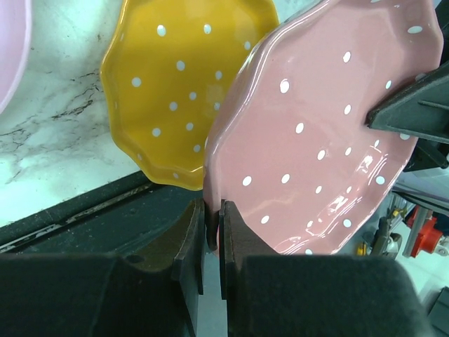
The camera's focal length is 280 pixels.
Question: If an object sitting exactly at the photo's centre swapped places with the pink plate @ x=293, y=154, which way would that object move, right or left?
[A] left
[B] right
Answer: [B]

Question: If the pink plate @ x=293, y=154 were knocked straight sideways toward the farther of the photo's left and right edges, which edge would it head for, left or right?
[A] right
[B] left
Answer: [B]

